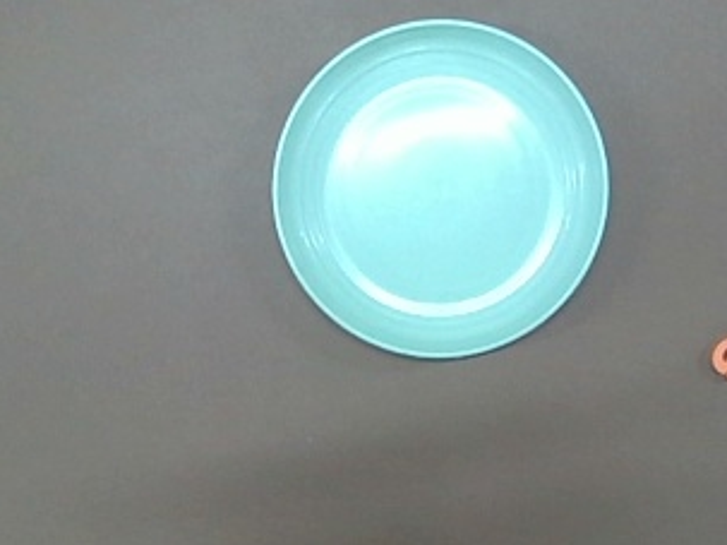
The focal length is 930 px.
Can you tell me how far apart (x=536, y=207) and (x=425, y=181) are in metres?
0.069

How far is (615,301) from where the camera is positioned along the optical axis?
57.4cm

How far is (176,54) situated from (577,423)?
0.336m

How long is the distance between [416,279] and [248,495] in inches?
6.83

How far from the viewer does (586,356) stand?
576 millimetres

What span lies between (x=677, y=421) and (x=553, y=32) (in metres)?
0.253

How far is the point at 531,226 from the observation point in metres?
0.565

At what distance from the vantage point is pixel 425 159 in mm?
565

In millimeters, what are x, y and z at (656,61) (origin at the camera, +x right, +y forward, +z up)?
(178, 566, 128)

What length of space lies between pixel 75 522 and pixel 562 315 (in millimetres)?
335

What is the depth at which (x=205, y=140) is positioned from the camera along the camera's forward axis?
57.6 centimetres

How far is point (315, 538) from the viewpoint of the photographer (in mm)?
585

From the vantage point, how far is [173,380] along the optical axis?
1.915 feet

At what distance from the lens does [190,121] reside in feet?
1.890

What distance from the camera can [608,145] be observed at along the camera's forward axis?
56.9 centimetres

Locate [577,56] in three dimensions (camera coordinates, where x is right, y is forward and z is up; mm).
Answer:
(130, 567, 131)

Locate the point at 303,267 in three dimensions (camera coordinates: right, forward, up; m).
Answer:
(-0.035, 0.556, 0.002)

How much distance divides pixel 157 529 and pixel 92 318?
0.140 meters
